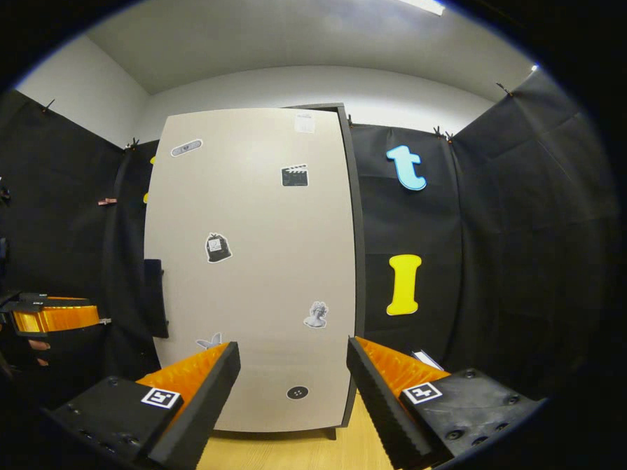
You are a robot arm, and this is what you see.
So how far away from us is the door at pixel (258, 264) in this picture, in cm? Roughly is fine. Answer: ~37 centimeters
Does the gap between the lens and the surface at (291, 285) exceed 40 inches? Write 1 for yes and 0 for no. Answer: 0
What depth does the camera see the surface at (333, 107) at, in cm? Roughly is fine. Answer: ~43 centimeters
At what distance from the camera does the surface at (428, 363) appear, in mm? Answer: ~478 millimeters
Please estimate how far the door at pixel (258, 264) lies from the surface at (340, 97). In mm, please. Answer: ~1566 millimeters
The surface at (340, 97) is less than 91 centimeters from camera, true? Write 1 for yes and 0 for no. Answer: 0
